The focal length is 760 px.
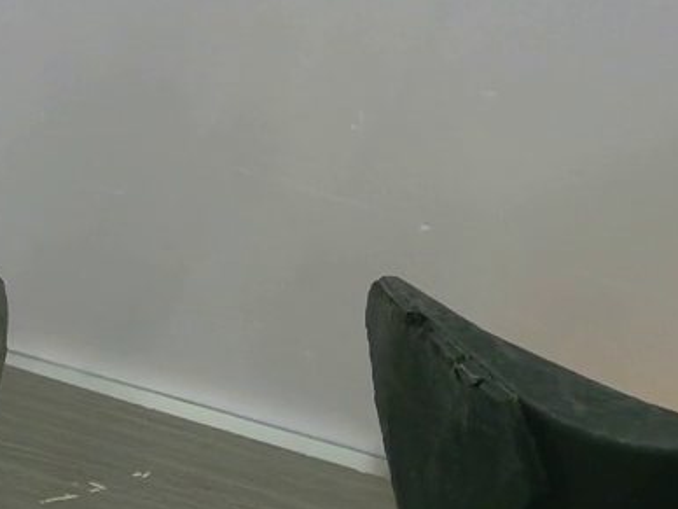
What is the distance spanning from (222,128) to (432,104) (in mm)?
119

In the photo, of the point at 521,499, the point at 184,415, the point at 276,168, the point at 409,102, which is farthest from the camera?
the point at 184,415

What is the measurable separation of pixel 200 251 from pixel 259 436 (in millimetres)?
183

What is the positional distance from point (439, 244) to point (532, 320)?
9.3cm

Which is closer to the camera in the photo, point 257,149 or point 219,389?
point 257,149

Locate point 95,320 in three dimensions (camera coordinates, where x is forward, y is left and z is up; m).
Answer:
(0.558, 0.186, -0.051)

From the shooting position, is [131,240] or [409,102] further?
[131,240]

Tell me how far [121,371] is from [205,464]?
0.324ft

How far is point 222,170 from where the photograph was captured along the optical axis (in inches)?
18.12

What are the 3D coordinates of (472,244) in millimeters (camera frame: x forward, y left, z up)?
(495, -80, 7)

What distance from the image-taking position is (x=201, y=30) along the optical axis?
0.397 metres

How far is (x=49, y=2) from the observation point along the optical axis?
384 millimetres

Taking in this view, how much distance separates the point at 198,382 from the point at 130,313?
0.288 ft

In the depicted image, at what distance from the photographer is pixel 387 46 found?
403 mm

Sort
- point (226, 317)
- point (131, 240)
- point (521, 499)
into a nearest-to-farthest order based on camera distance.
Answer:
point (521, 499) < point (131, 240) < point (226, 317)

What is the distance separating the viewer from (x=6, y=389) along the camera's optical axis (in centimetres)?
54.9

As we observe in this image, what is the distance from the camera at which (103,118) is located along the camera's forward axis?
43.4 cm

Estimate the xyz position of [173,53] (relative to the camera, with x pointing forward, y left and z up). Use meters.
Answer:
(0.406, 0.092, 0.112)

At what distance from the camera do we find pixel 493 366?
0.335ft

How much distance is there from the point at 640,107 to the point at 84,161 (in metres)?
0.318

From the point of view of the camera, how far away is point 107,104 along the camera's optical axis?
428mm

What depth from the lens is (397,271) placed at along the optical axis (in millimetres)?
514

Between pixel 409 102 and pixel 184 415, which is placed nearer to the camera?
pixel 409 102
